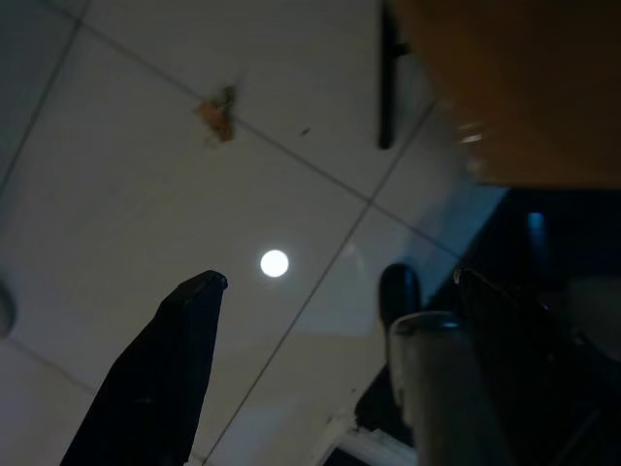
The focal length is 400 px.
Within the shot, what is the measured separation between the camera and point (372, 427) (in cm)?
70.5

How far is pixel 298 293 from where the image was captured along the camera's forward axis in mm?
702

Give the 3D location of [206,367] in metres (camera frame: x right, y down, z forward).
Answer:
(-0.024, 0.031, 0.089)

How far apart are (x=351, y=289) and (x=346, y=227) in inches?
4.29

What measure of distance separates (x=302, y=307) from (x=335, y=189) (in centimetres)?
21.4

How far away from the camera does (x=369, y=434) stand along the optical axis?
708mm

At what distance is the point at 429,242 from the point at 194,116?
451mm

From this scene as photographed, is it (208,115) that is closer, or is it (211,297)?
(211,297)

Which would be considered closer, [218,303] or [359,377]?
[218,303]

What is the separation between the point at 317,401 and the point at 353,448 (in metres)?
0.11

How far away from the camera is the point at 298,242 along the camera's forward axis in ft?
2.25

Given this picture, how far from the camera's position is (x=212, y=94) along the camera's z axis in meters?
0.66

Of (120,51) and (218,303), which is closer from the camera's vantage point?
(218,303)

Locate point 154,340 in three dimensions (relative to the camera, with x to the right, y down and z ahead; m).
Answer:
(-0.031, 0.021, 0.078)

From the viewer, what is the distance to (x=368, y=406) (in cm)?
70.3

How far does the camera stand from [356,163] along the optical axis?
25.89 inches

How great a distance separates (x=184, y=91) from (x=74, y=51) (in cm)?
22.7

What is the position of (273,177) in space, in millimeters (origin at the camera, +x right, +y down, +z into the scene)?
(-69, -93, 674)

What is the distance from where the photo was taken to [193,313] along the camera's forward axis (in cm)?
8.7

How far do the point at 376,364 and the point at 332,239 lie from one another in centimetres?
23.5

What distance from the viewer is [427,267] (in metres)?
0.67
